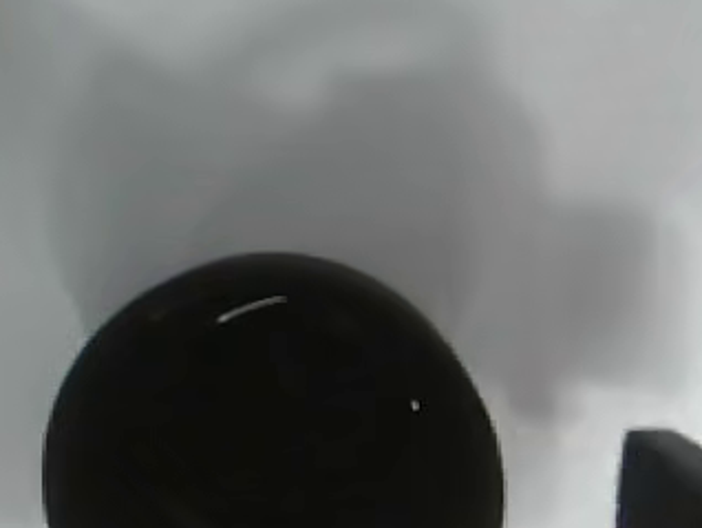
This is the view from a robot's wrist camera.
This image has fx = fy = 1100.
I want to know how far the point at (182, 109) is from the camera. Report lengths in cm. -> Roughly 13.9 cm
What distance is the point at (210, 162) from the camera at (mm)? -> Roughly 141 mm
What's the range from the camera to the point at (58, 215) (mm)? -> Roughly 141 mm
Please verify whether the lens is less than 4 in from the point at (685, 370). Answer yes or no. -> No
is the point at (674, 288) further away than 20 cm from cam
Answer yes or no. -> No
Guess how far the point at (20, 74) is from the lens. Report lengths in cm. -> Roughly 13.7 cm
